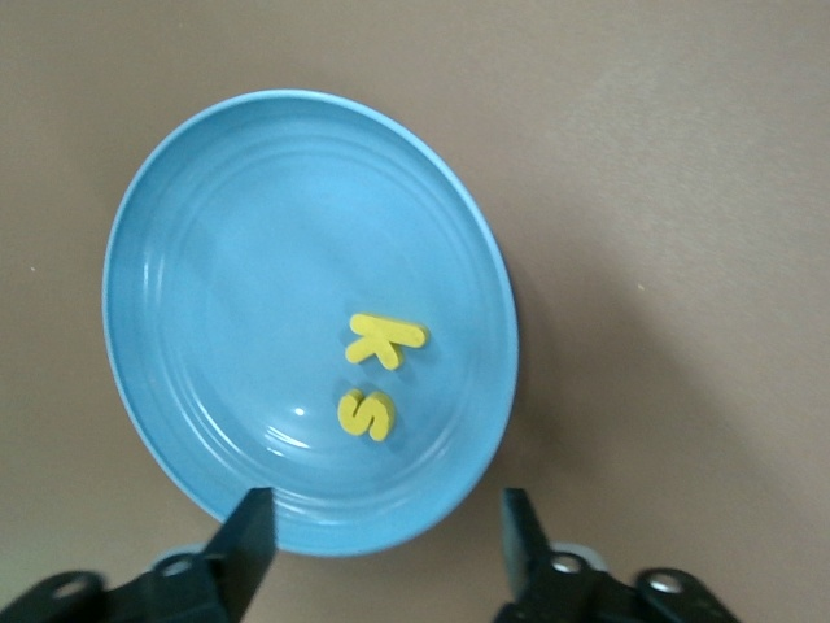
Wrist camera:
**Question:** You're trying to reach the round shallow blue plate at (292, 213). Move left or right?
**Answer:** left

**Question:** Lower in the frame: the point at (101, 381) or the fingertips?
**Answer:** the fingertips

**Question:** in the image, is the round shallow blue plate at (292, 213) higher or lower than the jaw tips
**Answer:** higher

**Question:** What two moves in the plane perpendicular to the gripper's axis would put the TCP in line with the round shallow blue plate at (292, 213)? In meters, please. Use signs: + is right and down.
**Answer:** (-0.046, -0.103)

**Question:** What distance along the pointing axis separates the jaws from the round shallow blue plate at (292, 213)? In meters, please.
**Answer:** 0.066

